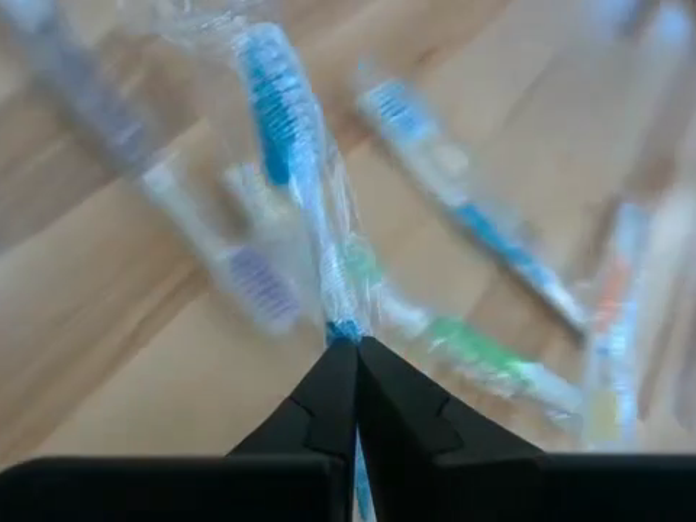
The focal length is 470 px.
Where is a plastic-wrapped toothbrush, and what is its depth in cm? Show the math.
Position in the image: (432, 154)
Opposite edges: (361, 67), (570, 325)
Size in pixels = sqrt((570 - 361)^2 + (325 - 67)^2) = 332 px
Actual size: about 16.6 cm
Depth = focal length * actual size / size in pixels = 470 * 16.6 / 332 = 23.5 cm
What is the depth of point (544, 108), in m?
0.275
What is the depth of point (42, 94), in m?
0.137
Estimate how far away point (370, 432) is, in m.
0.086
